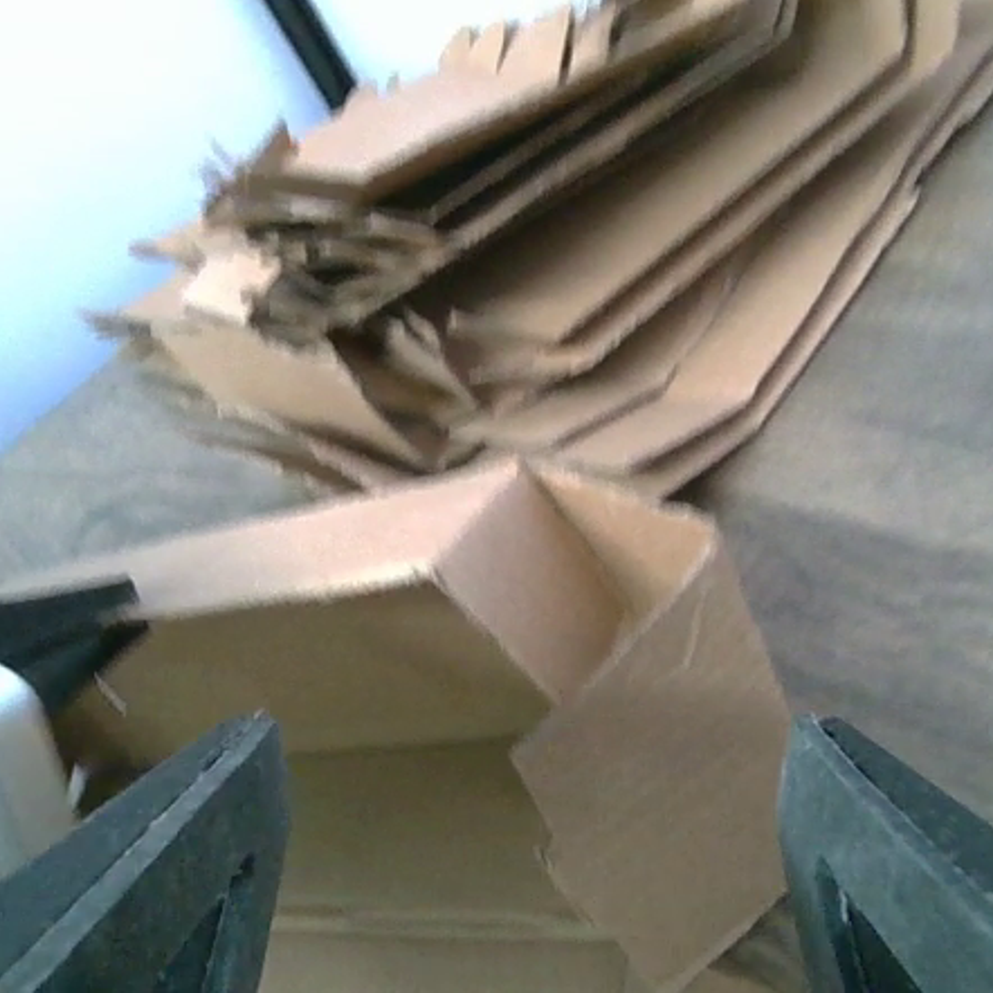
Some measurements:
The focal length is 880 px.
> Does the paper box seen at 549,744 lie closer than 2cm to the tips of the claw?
nope
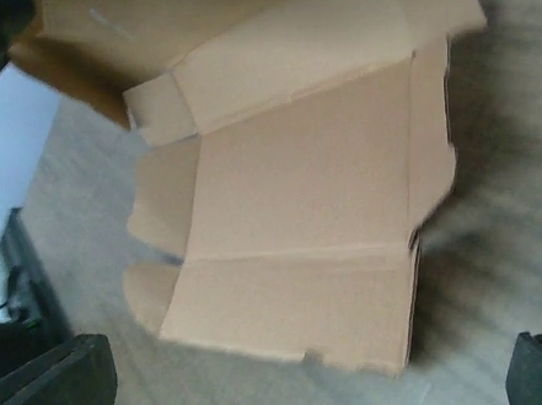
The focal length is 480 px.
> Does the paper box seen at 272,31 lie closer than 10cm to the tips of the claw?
nope
